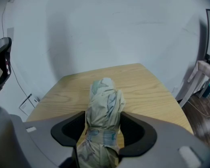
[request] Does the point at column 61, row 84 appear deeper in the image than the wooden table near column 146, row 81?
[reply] yes
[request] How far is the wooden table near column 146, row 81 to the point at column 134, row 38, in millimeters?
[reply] About 249 mm apart.
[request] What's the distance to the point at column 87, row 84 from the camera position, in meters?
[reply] Maybe 0.290 m.
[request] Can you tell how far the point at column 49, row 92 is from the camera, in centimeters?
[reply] About 30.7 cm.
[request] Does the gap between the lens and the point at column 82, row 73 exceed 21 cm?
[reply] yes
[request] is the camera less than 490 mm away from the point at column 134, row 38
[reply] yes
